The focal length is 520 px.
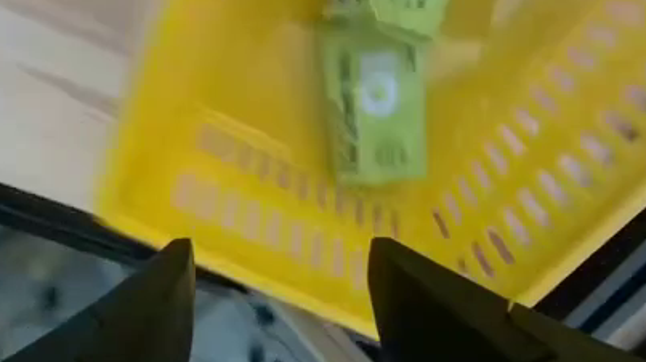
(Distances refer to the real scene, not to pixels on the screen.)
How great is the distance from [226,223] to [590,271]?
0.422 feet

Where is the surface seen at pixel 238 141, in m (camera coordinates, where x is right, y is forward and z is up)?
(-0.029, 0.176, 0.013)

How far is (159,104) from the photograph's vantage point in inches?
5.41

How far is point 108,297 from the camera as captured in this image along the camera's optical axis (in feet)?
0.244

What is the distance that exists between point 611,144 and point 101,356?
127mm

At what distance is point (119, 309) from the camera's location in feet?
0.229

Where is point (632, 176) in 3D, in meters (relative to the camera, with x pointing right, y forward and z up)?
(0.069, 0.129, 0.001)

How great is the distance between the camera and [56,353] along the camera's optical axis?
57mm

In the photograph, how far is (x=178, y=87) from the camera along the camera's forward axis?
14.8cm

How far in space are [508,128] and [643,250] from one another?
0.215 feet

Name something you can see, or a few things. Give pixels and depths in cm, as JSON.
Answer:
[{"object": "yellow bin", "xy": [407, 197], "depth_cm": 19.2}]

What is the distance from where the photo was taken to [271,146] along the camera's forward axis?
0.184 m

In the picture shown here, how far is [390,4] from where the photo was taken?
0.136m

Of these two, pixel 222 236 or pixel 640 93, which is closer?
pixel 640 93

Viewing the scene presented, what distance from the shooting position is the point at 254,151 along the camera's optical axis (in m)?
0.178

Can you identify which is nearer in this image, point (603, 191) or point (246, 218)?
point (603, 191)

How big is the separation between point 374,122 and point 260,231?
4.9cm

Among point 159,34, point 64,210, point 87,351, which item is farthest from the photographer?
point 64,210
